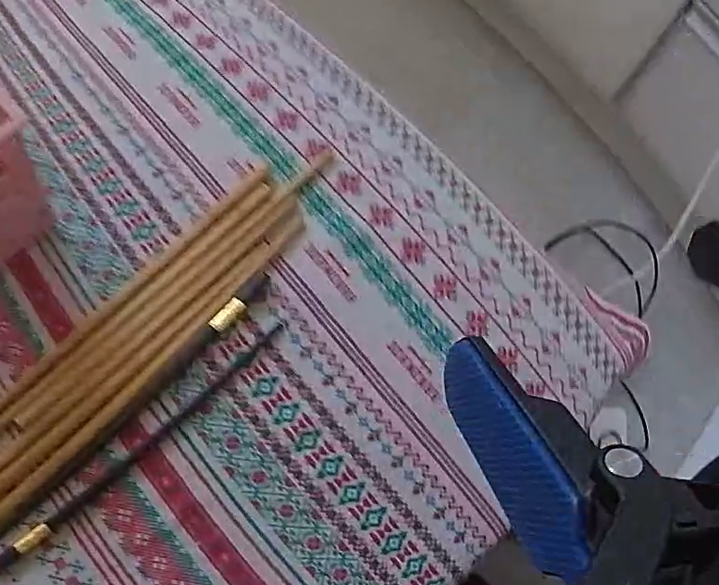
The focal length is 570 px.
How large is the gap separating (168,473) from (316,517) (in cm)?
7.4

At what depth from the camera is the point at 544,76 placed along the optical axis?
0.805 m

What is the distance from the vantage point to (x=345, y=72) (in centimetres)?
37.5

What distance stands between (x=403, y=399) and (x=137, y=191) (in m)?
0.188

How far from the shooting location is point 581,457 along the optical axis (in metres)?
0.086

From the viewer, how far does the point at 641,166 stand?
0.743m

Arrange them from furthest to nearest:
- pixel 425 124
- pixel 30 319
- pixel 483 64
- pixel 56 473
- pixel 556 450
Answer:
pixel 483 64
pixel 425 124
pixel 30 319
pixel 56 473
pixel 556 450

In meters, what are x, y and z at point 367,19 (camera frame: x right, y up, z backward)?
(0.026, 0.391, -0.769)

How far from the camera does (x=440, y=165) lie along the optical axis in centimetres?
36.3

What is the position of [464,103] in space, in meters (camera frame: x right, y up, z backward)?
(0.152, 0.252, -0.753)

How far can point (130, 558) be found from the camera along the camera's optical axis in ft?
0.776

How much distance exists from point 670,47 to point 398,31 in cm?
39.9

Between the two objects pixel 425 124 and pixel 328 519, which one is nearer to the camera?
pixel 328 519

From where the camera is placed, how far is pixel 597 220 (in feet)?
2.429

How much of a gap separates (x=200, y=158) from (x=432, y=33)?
0.598 m

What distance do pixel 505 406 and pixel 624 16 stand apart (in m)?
0.695

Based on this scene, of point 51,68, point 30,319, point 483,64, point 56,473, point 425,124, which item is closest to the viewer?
point 56,473

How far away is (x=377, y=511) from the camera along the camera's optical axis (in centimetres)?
27.7

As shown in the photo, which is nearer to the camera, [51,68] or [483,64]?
[51,68]

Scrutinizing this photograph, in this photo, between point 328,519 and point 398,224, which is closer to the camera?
point 328,519

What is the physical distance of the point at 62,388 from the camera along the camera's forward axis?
0.250 meters

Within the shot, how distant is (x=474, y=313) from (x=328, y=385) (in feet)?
0.317

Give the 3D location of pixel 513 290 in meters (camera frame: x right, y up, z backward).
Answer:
(0.095, -0.001, -0.344)
